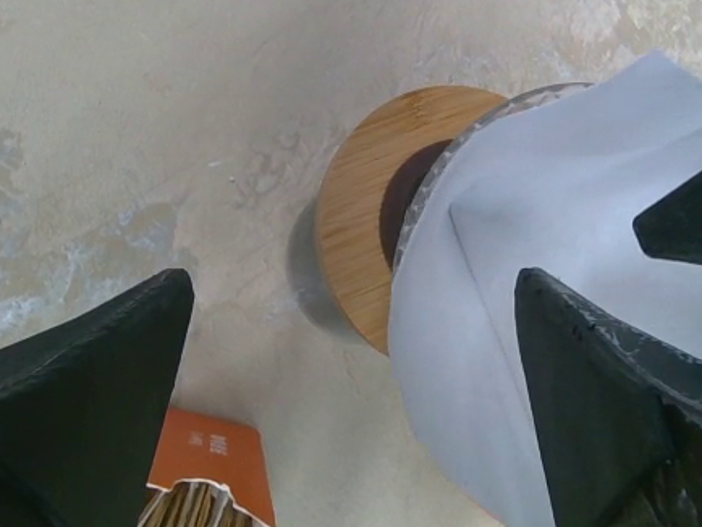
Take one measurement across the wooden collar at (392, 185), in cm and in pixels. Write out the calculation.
Real size ≈ 8.2 cm
Edges: (337, 303), (439, 86)
Apparent size = √((439 - 337)² + (303 - 86)²) = 240 px
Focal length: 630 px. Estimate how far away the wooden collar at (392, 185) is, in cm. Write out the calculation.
Distance from the camera = focal length · real size / apparent size = 630 · 8.2 / 240 = 21.5 cm
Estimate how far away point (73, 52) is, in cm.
32.7
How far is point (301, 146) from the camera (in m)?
0.351
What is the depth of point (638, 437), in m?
0.080
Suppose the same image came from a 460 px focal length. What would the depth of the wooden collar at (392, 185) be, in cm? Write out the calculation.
Distance from the camera = focal length · real size / apparent size = 460 · 8.2 / 240 = 15.7 cm
